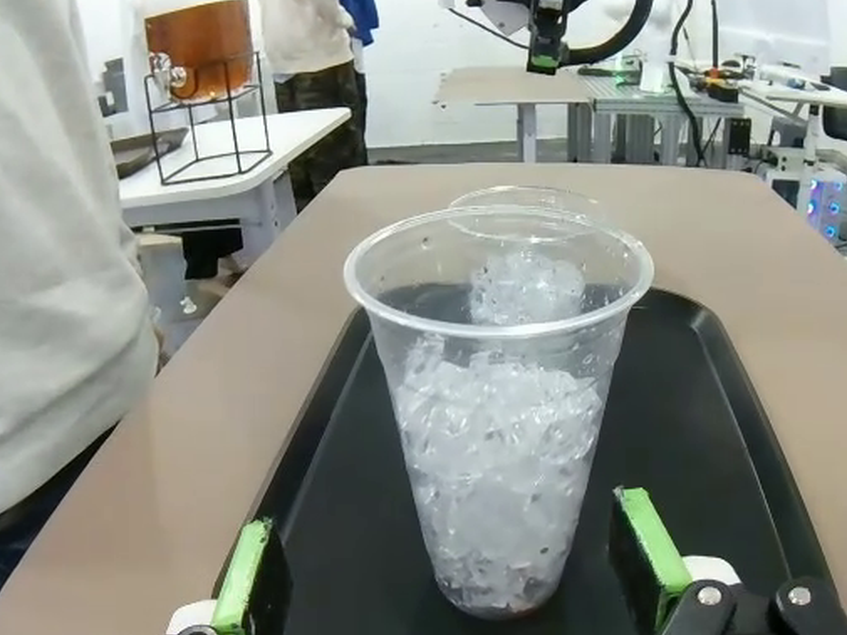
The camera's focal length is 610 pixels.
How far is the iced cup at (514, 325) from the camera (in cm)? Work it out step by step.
Actual size ≈ 12.1 cm
Endpoints: (479, 209), (576, 526)
Size in the image = √((576 - 479)² + (526 - 209)²) = 332 px
Distance from the camera = focal length × actual size / size in the image = 610 × 12.1 / 332 = 22.2 cm
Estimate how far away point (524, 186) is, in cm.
70.5
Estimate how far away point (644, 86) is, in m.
2.046
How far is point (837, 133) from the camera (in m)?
2.427
